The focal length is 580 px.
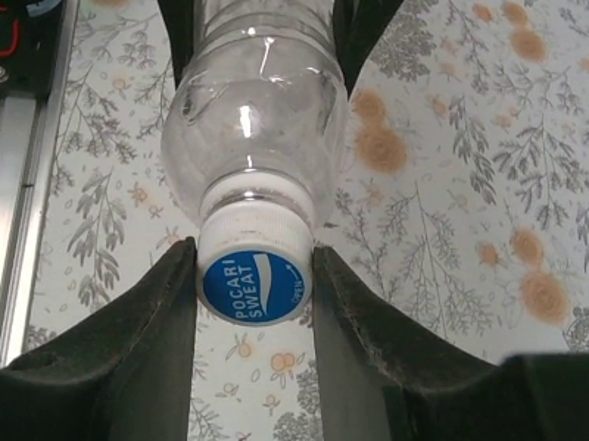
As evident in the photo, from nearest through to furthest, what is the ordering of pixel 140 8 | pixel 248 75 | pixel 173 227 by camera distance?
1. pixel 248 75
2. pixel 173 227
3. pixel 140 8

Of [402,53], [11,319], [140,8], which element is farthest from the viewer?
[402,53]

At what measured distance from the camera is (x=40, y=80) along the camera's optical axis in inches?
16.25

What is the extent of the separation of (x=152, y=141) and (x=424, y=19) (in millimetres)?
297

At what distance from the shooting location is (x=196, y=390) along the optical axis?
0.108m

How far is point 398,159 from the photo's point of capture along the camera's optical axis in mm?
483

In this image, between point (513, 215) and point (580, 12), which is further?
point (580, 12)

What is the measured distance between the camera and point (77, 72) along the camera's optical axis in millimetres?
434

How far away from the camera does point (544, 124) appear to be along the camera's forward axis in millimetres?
542

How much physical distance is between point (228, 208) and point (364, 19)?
9.6 centimetres

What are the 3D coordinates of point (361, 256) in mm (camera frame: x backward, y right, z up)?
(-440, 50, -26)

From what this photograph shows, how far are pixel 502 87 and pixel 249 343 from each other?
344 mm

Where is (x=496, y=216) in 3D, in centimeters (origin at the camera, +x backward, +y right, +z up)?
(-48.7, 16.7, 0.4)

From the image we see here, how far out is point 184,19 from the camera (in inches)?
7.77

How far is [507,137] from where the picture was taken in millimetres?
524

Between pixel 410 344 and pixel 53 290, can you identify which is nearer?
pixel 410 344

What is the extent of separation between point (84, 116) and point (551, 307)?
389 millimetres

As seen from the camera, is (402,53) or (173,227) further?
(402,53)

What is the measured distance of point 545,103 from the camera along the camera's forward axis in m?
0.553

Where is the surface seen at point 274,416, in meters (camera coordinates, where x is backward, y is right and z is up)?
(-0.380, -0.013, -0.126)

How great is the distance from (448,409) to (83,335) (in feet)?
0.199

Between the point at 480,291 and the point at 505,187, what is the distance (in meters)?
0.102

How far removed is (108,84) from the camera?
1.437ft
